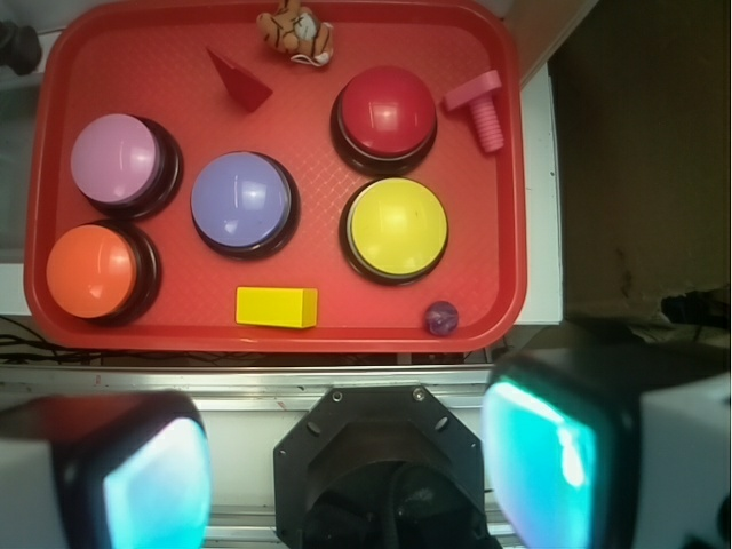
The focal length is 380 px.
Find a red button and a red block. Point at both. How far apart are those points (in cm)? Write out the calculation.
Red button: at (384, 111), depth ≈ 28.0 cm
Red block: at (239, 82), depth ≈ 28.0 cm
Gap in the image plane ≈ 11.2 cm
Depth gap = 28.0 − 28.0 = 0.0 cm
Total distance = √(gap in the image plane² + depth gap²) = √(11.2² + 0.0²) = 11.2 cm
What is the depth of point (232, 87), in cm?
29.0
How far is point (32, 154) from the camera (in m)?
0.297
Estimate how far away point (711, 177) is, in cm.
20.5
